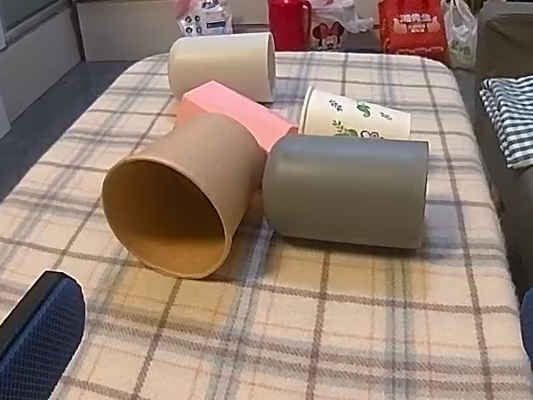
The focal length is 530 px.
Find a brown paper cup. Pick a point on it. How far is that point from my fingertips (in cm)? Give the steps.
Where the fingertips would meet: pixel (310, 271), depth ~ 12.9 cm
Brown paper cup: pixel (175, 202), depth ~ 37.6 cm
Forward = object depth - fingertip depth = 37.6 - 12.9 = 24.7 cm
Right of the fingertips ~ -9.7 cm
Down from the fingertips ~ 1.9 cm
Total distance = sqrt(forward**2 + right**2 + down**2) = sqrt(24.7**2 + (-9.7)**2 + 1.9**2) = 26.6 cm
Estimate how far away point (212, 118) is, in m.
0.363
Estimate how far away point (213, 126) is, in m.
0.350
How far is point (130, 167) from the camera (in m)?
0.315
